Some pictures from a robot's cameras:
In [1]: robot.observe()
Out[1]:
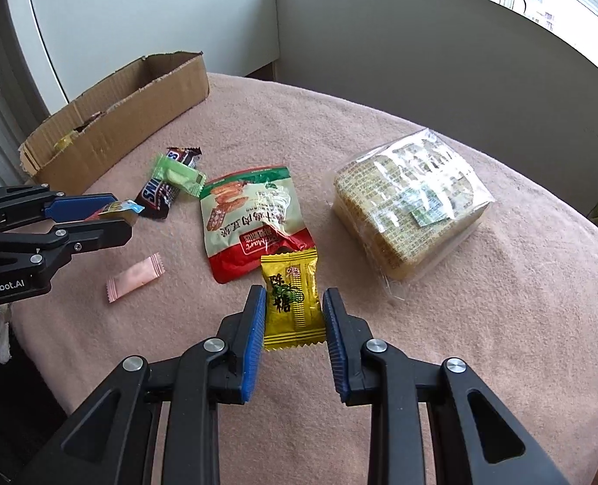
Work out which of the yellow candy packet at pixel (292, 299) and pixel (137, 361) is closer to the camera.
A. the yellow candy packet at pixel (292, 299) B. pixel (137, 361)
B
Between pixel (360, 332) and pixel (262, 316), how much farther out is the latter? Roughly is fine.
1 inch
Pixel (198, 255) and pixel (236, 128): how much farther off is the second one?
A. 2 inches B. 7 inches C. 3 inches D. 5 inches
C
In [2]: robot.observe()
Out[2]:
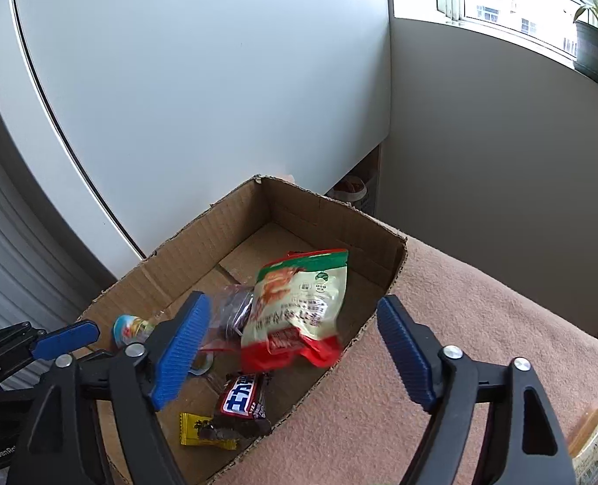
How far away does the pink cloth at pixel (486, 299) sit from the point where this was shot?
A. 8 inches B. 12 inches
A
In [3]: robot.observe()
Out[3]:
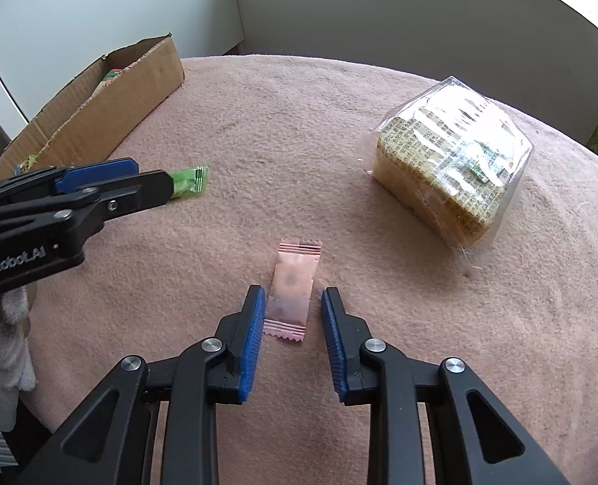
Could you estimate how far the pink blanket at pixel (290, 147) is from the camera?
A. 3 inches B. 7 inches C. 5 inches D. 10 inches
B
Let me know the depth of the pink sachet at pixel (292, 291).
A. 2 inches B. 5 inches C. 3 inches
B
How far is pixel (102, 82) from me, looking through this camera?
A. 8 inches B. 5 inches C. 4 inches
A
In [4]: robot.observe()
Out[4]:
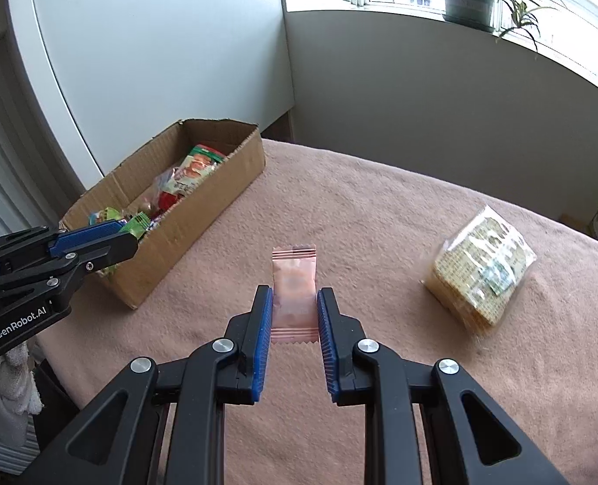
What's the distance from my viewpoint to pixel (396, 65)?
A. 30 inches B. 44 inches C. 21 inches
C
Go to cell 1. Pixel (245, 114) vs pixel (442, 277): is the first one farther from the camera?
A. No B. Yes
B
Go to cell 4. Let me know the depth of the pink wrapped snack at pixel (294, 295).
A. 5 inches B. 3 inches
A
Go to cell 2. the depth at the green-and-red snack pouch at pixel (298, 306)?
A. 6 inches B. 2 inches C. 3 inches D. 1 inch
A
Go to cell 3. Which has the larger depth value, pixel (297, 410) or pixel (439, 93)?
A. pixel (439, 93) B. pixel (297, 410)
A
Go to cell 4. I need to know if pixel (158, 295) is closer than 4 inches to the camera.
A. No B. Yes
A
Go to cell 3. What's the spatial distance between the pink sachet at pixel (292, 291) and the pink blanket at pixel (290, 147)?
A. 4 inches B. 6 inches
A
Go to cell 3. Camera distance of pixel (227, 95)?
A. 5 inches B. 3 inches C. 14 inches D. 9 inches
D
